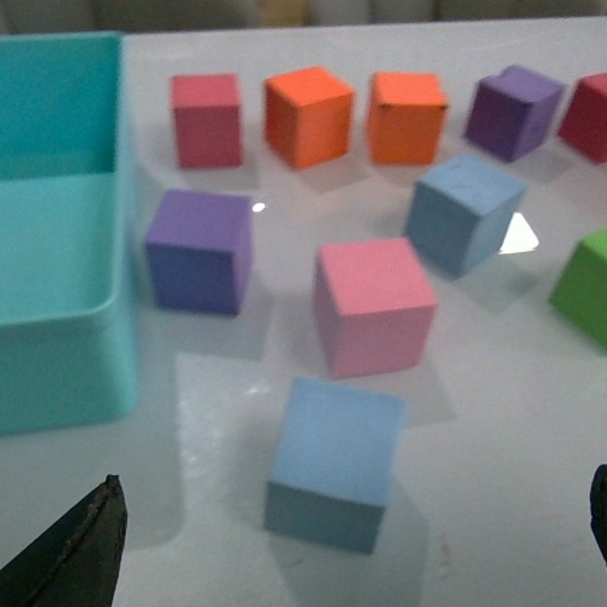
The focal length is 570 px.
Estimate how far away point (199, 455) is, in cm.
33.1
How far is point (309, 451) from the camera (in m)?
0.26
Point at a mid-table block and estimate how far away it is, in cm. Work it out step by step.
Position in the image: (464, 212)
Opposite edges: (434, 263), (485, 161)
Size in pixels = √((485 - 434)² + (263 - 161)²) = 114 px
Actual size ≈ 8.4 cm
Distance from the camera = focal length · actual size / size in pixels = 570 · 8.4 / 114 = 42.0 cm
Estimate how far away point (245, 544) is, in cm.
29.7
